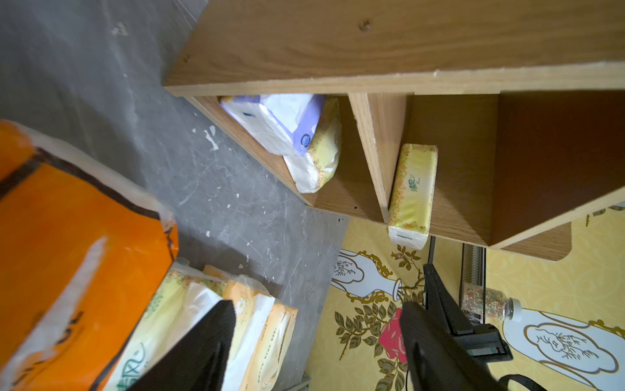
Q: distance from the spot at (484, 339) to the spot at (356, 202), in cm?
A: Roughly 24.4 centimeters
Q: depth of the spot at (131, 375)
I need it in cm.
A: Roughly 14.3 centimeters
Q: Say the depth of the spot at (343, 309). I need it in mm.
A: Roughly 717 millimeters
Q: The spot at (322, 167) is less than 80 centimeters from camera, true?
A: Yes
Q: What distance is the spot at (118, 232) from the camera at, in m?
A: Roughly 0.109 meters
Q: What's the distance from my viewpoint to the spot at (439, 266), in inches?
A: Roughly 26.5 inches
